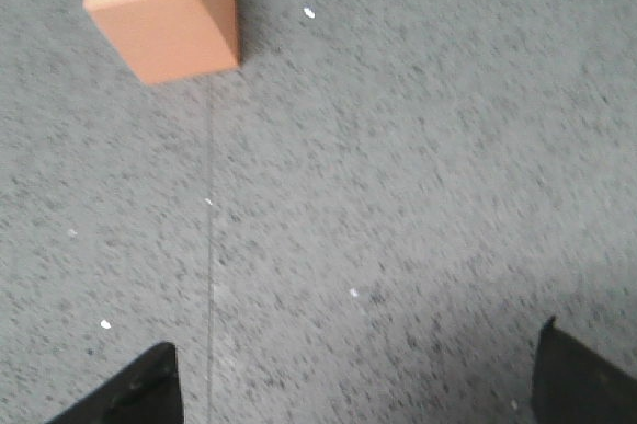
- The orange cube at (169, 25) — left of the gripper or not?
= yes
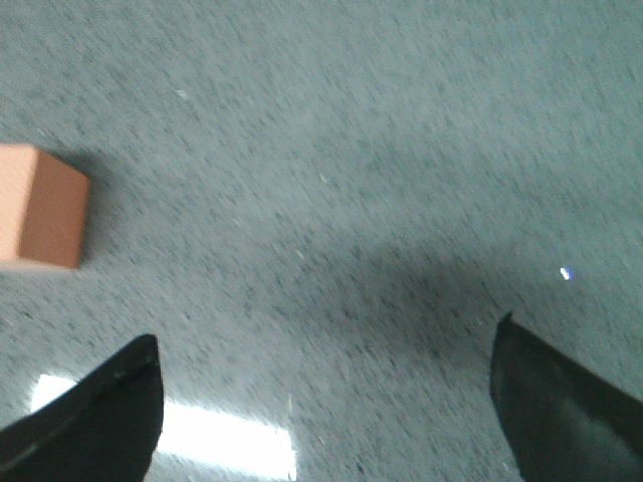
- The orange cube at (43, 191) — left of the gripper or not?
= yes
